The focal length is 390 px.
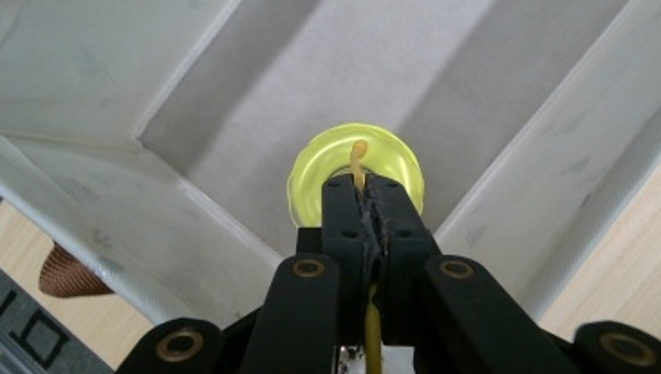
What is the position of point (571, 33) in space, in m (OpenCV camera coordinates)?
(0.201, -0.128, 0.328)

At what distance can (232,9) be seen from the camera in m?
0.35

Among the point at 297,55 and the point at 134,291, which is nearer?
the point at 134,291

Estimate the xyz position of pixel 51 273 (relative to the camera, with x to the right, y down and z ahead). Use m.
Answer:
(-0.125, 0.039, 0.172)

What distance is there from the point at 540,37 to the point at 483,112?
8.0 cm

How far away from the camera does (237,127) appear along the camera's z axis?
0.35 meters

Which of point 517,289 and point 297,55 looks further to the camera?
point 297,55

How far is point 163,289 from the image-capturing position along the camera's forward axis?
169mm

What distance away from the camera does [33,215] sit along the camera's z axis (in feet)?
0.53

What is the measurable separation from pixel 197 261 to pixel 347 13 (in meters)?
0.25

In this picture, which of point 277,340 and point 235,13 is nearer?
point 277,340

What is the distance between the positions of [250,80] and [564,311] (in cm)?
33.5

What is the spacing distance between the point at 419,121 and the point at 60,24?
26.2 cm

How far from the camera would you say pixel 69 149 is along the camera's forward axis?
25.2cm

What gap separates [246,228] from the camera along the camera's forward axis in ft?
1.13

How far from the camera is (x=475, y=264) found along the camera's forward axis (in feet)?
0.25

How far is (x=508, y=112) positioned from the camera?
0.33m
